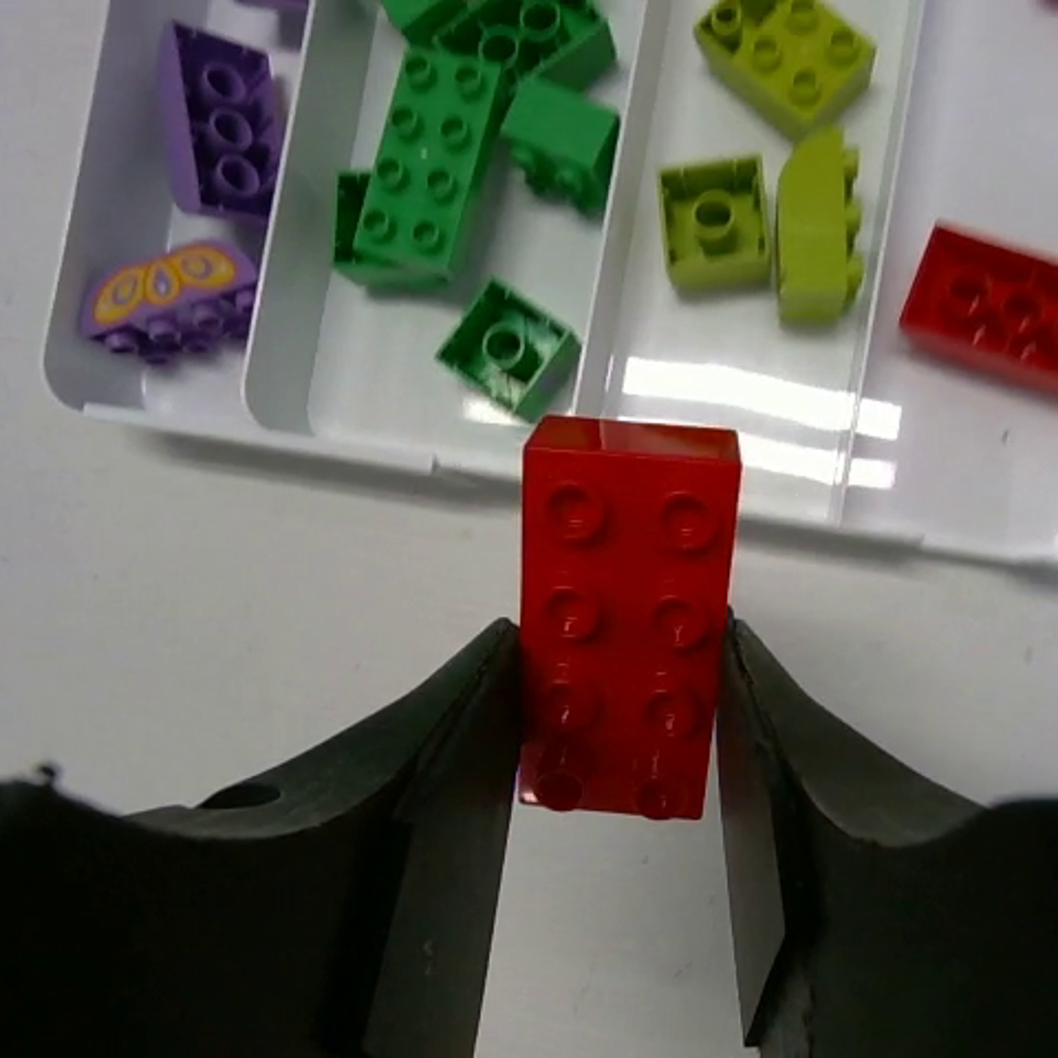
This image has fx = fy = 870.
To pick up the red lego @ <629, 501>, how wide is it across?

3.2 cm

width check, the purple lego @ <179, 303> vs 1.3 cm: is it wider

Yes

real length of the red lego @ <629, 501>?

6.4 cm

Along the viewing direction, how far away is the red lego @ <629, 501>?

12.8 cm

